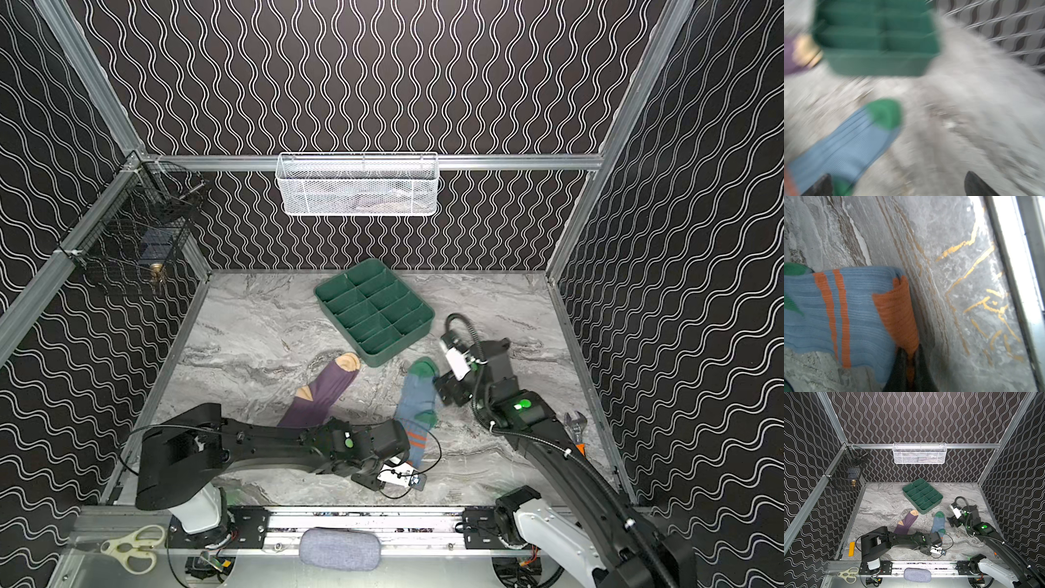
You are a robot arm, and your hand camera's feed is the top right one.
Query: Which one's further back, the surface at [882, 85] or the blue sock at pixel [848, 149]?
Result: The surface at [882, 85]
Query: What depth would a depth sensor at the camera report for the surface at [816, 73] in metres? Round it.
Result: Around 0.27 meters
Query: The surface at [976, 63] or the surface at [845, 87], farther from camera?
Result: The surface at [976, 63]
Query: What is the distance between the blue sock at pixel [848, 149] and the surface at [993, 113], measured point to point in metres? Round it.
Result: Around 0.33 meters
